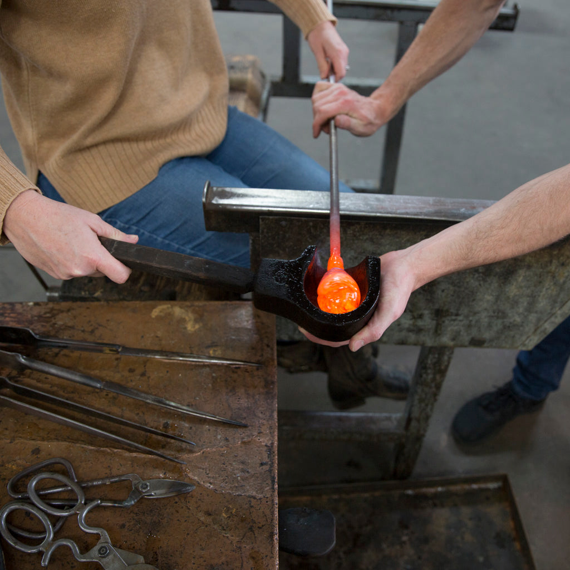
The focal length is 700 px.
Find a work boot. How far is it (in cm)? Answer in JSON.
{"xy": [490, 413], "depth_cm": 145.3}
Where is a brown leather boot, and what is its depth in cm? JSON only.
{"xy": [361, 377], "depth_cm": 132.5}
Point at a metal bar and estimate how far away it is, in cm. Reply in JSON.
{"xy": [316, 206], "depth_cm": 94.4}
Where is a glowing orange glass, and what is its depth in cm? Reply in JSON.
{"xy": [337, 288], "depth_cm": 84.6}
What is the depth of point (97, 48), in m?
0.969
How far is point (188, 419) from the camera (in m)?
0.863
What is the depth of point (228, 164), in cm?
121.2
